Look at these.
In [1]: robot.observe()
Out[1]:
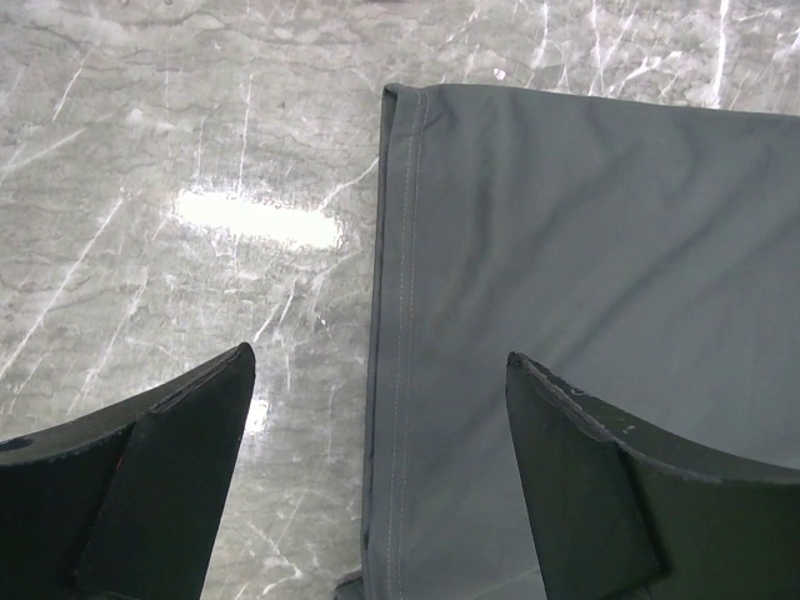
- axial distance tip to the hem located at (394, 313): 9.6 centimetres
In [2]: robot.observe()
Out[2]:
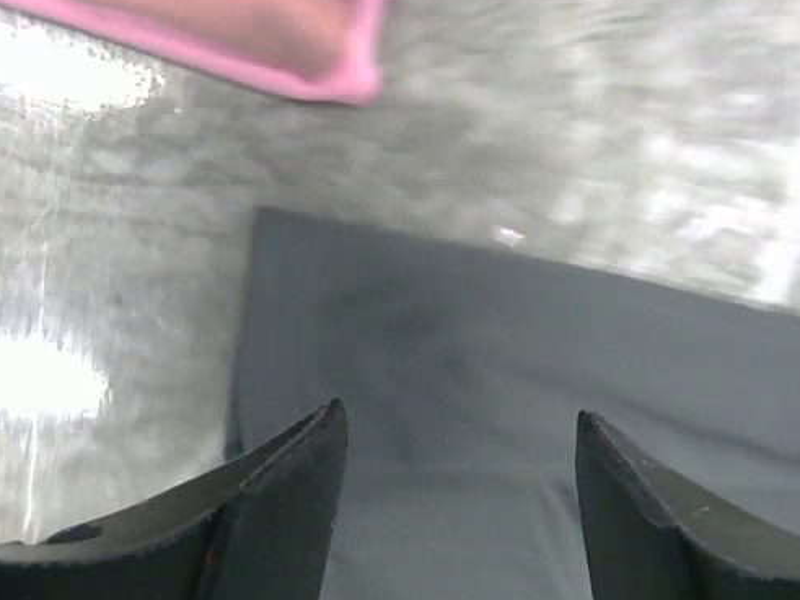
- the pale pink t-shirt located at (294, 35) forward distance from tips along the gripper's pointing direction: 6.6 centimetres
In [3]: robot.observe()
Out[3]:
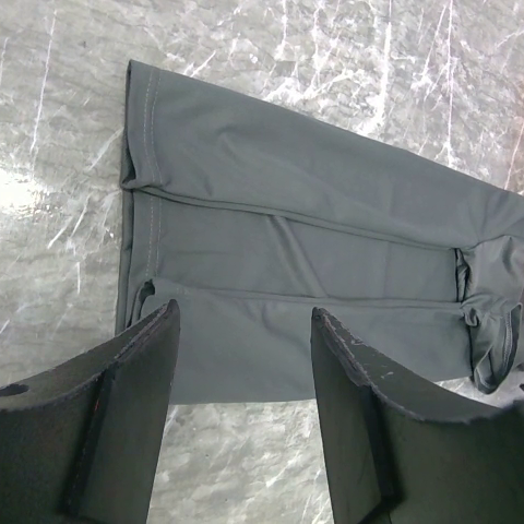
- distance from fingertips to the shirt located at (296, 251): 21.3 centimetres
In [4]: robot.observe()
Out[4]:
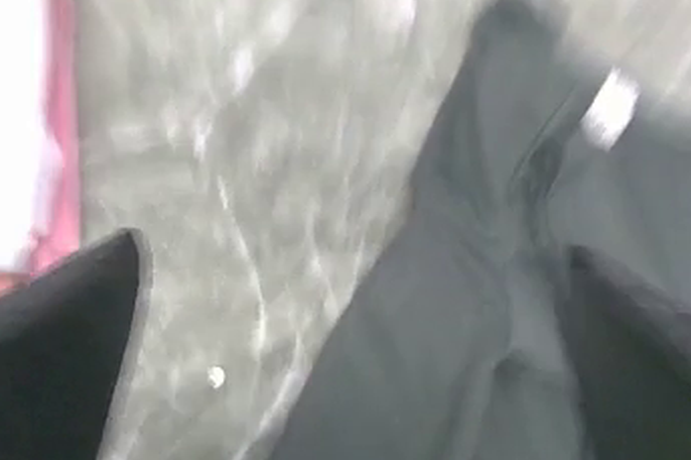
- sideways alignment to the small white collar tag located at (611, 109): 14.4 centimetres right
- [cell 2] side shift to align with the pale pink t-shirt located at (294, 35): 3.9 centimetres left
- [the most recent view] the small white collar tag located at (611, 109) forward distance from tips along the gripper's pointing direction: 25.6 centimetres
